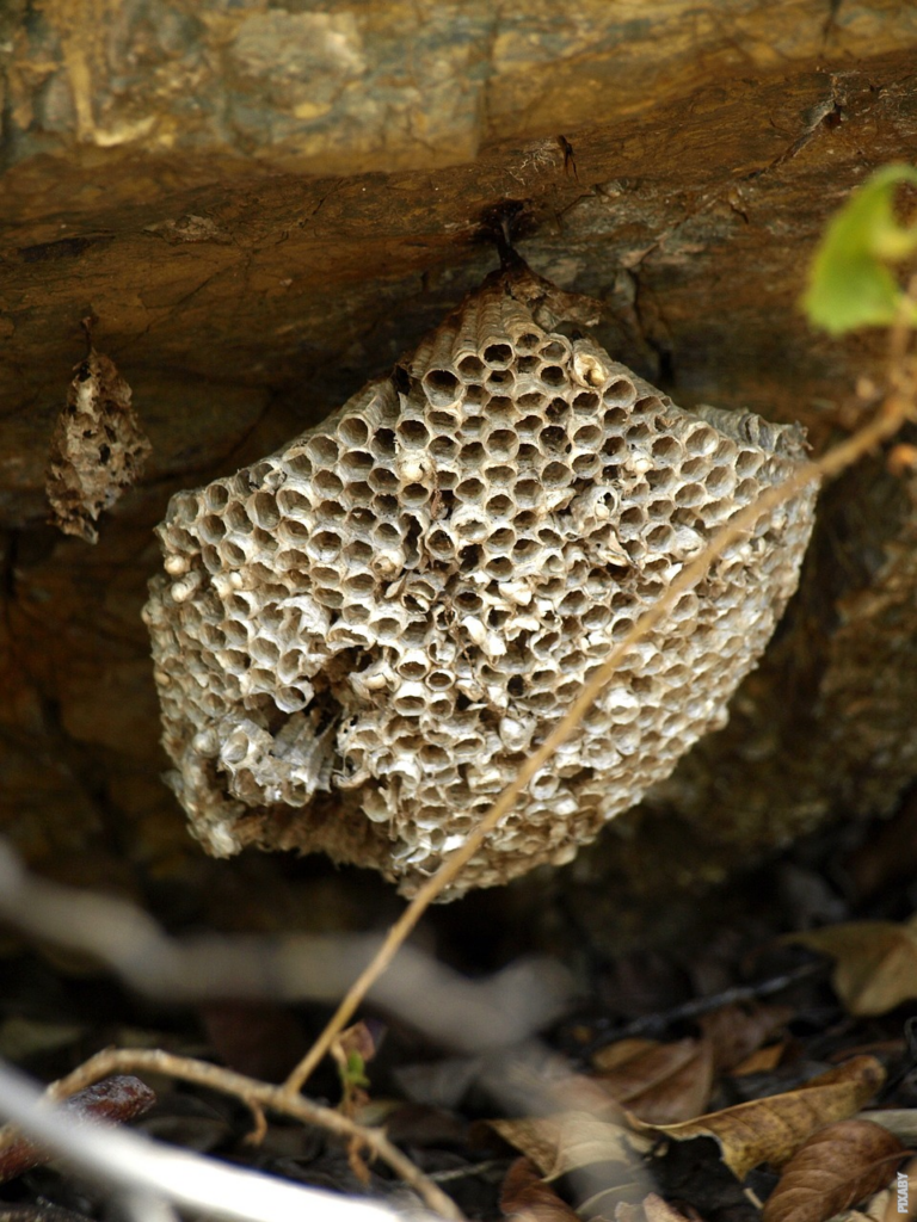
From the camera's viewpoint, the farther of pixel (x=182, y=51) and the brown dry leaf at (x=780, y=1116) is the brown dry leaf at (x=780, y=1116).
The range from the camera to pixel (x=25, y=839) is 0.40 metres.
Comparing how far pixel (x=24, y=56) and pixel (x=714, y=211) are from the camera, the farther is pixel (x=714, y=211).
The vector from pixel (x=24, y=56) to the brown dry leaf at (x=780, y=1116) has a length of 0.24 metres.
